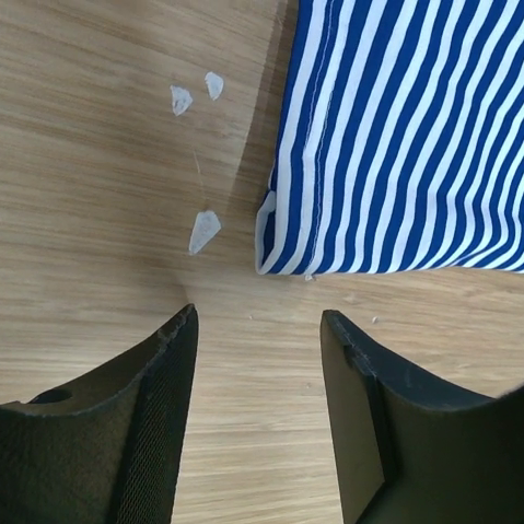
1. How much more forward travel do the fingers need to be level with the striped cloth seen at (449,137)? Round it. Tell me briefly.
The striped cloth: 5cm.
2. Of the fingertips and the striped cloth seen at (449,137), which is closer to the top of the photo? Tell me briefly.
The striped cloth seen at (449,137) is closer to the top edge than the fingertips.
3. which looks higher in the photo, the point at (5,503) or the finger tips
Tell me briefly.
The finger tips are higher in the photo.
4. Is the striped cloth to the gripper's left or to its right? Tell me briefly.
From what I can see, right.
